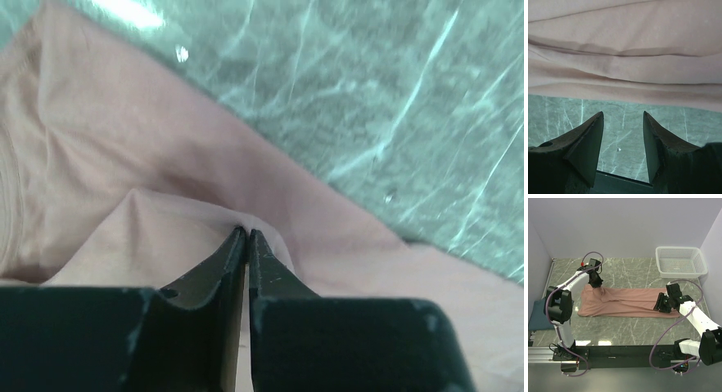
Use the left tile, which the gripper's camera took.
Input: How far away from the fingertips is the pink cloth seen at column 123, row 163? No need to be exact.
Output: approximately 9 centimetres
